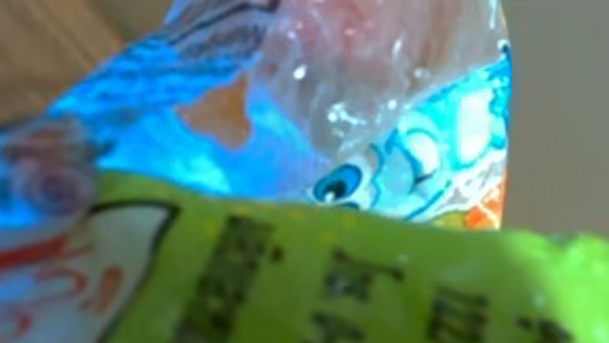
What's the depth to the surface at (513, 28)? (Unit: metres)
0.22 meters.
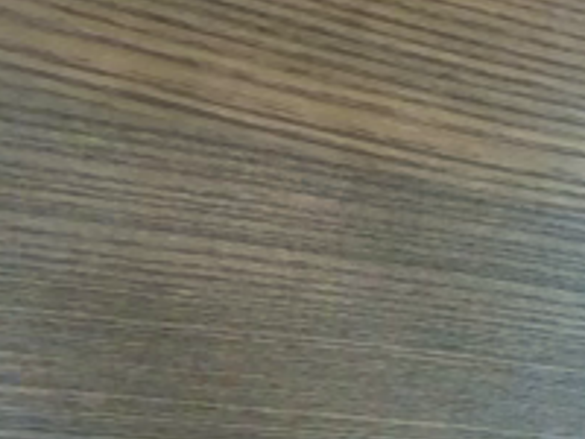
What's the depth to the surface at (229, 399)? (Unit: metres)
0.19 meters.
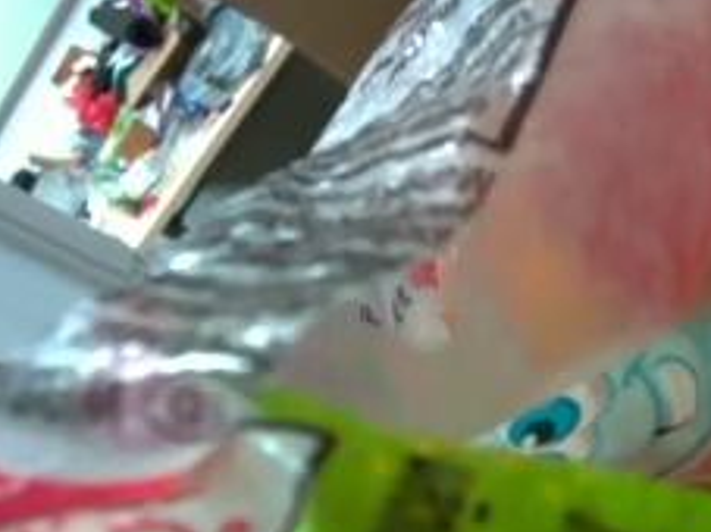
What's the depth to the surface at (7, 129)? (Unit: metres)
2.43 meters.
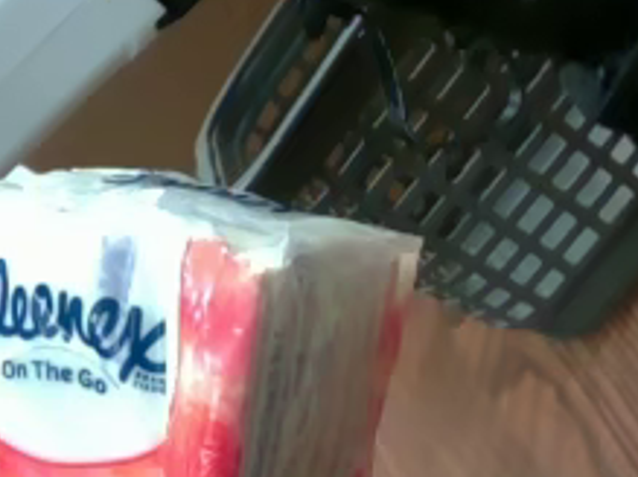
What's the depth to the surface at (453, 170)? (Unit: metres)
0.62 meters.
